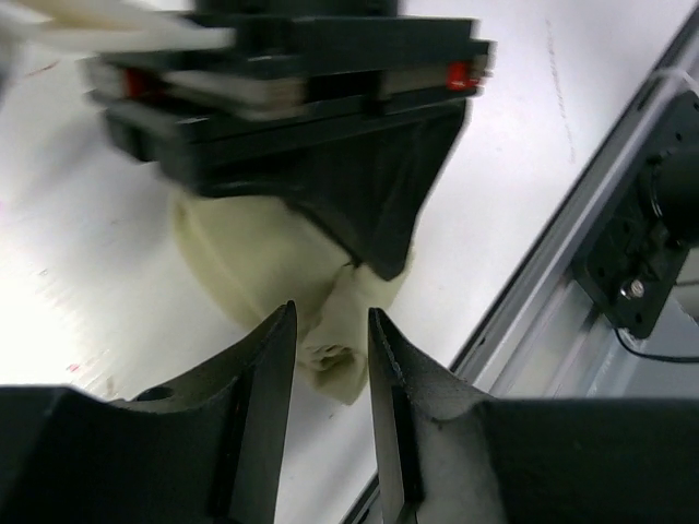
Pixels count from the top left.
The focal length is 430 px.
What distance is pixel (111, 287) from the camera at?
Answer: About 16.2 cm
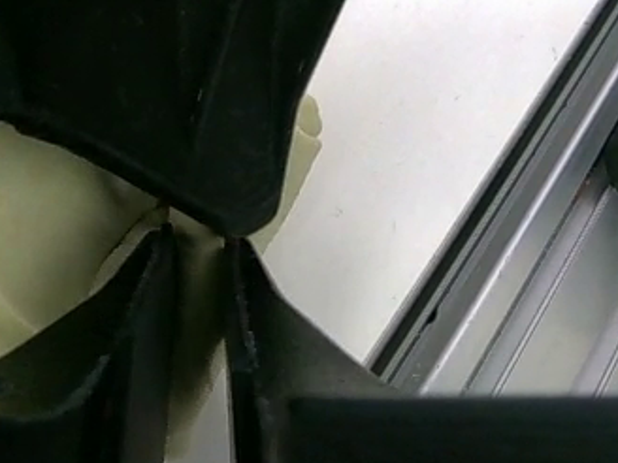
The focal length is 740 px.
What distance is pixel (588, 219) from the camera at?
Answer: About 22.8 cm
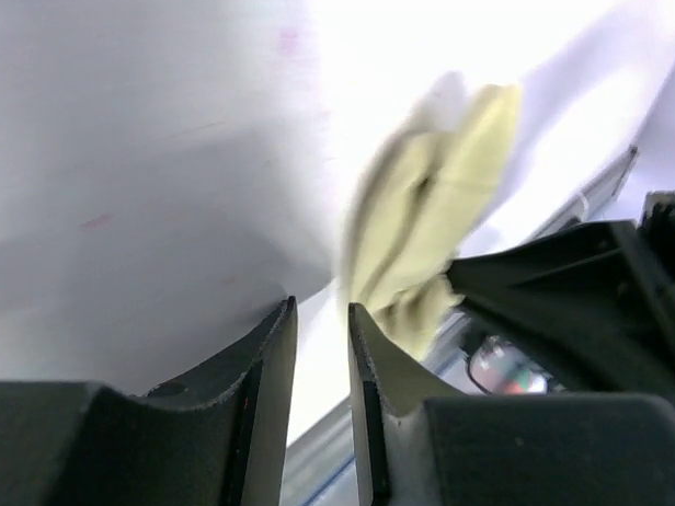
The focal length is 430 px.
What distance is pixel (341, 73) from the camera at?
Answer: About 11.5 cm
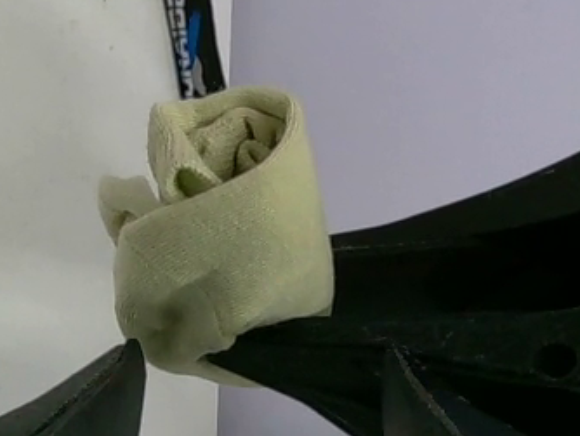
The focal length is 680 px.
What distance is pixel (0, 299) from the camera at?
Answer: About 33.6 cm
